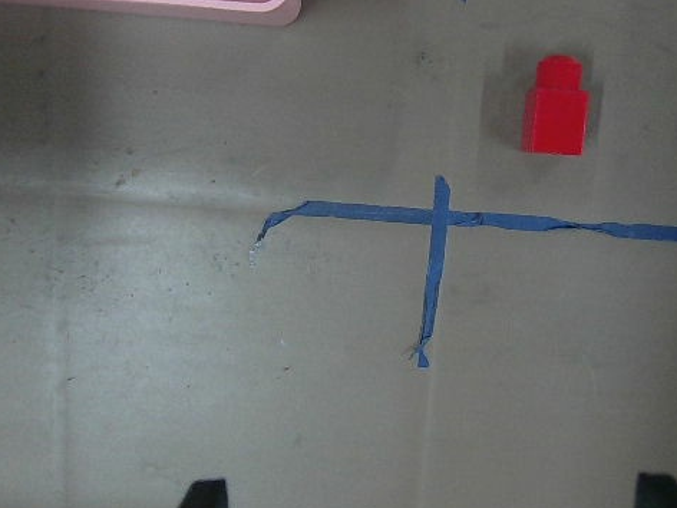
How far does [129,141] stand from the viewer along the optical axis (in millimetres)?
433

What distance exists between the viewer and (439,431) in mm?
455

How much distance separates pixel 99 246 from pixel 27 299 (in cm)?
6.2

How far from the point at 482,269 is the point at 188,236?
7.61 inches

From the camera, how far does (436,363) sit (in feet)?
1.464

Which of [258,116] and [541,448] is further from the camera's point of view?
[541,448]

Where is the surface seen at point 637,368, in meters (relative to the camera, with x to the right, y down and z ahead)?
(0.201, 0.077, 0.437)

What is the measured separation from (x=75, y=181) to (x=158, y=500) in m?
0.227

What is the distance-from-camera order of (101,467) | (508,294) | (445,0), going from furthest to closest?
(101,467) > (508,294) > (445,0)

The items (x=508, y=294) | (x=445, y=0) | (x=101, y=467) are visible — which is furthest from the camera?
(x=101, y=467)

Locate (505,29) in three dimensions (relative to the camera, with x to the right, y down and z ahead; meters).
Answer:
(0.103, -0.138, 0.405)

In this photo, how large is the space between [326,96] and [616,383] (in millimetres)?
270

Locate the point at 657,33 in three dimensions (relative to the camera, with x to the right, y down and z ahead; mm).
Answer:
(196, -136, 399)

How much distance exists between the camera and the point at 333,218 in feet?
1.421

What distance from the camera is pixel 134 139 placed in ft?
1.421

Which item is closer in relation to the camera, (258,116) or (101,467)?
(258,116)

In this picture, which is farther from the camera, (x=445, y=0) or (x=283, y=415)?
(x=283, y=415)

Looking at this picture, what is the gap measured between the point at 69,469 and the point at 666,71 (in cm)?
47.8

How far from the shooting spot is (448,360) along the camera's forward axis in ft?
1.461

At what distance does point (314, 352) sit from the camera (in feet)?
1.478

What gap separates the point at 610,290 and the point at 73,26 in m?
0.380

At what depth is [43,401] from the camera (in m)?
0.470

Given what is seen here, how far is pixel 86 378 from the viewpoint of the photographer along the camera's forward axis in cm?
46.5
